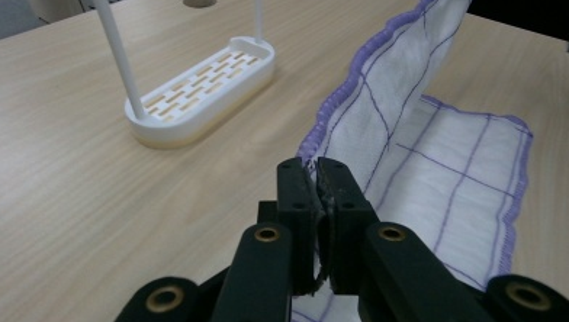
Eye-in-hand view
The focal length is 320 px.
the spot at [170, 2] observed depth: 46.0cm.
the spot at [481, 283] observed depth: 19.7cm.
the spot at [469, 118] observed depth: 31.1cm.
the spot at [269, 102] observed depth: 31.0cm.
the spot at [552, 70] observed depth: 38.5cm.
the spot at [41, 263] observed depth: 19.1cm.
